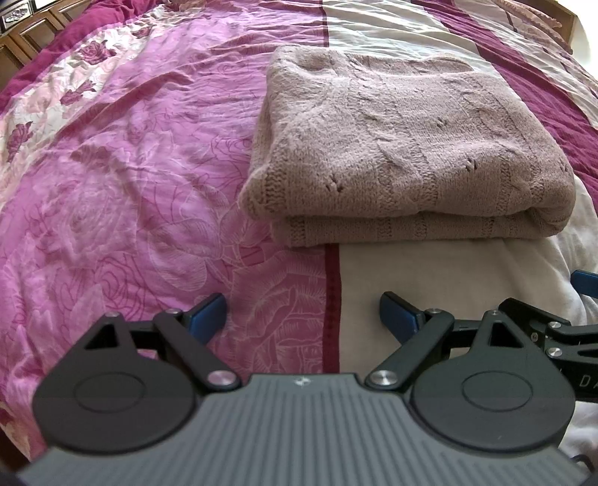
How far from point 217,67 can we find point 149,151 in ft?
0.662

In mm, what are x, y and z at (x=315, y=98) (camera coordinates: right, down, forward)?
(8, -86, 166)

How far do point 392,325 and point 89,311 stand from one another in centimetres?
19.0

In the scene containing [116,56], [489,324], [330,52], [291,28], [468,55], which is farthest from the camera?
[116,56]

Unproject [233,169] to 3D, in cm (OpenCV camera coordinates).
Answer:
(-5.4, -4.8, 20.9)

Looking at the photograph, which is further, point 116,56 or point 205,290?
point 116,56

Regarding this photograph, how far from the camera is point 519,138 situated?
0.136 m

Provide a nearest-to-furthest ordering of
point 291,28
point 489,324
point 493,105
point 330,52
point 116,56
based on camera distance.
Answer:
1. point 489,324
2. point 493,105
3. point 330,52
4. point 291,28
5. point 116,56

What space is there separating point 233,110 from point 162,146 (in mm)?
85

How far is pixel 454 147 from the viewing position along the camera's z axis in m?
0.140

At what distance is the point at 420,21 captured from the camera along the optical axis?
46.6 centimetres

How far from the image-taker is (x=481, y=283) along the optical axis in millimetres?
148

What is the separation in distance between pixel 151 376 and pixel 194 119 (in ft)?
0.875

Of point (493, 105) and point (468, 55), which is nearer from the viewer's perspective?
point (493, 105)

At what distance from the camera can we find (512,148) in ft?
0.423

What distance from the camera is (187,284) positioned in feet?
0.511

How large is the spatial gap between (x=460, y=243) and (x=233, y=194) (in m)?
0.161

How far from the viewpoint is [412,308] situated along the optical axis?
10.8 cm

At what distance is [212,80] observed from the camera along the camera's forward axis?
0.315 metres

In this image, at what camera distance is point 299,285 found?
0.518 feet

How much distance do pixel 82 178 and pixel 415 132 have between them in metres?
0.312

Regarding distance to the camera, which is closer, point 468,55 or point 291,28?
point 468,55

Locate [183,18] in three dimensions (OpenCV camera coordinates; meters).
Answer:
(-0.376, -0.666, 0.625)
